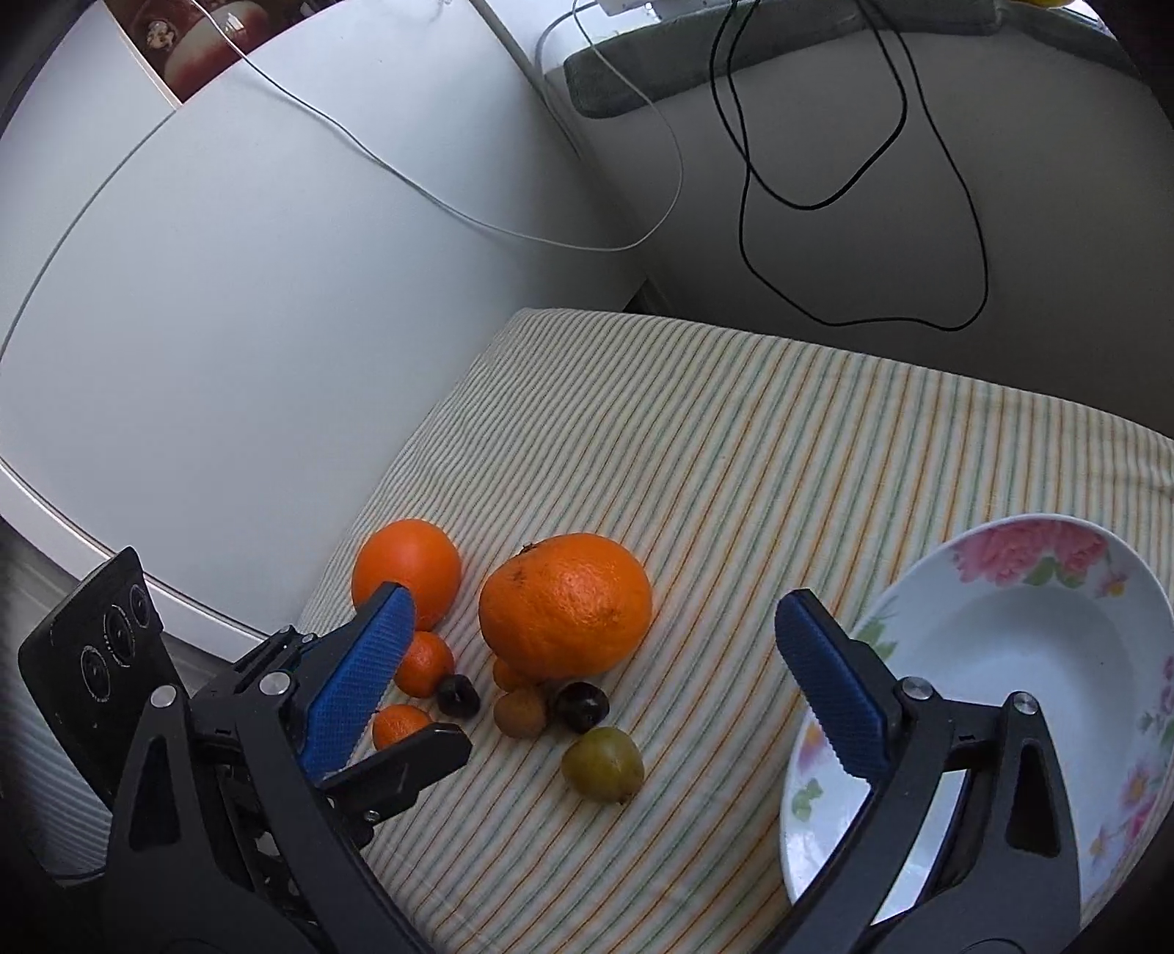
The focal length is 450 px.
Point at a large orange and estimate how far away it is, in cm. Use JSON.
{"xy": [569, 607], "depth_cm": 16.8}
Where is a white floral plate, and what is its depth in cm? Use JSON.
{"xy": [963, 607], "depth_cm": 11.4}
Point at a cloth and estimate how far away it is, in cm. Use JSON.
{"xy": [756, 468], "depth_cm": 21.1}
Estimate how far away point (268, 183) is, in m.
0.238
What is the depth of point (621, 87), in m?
0.316
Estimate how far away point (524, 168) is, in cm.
39.8
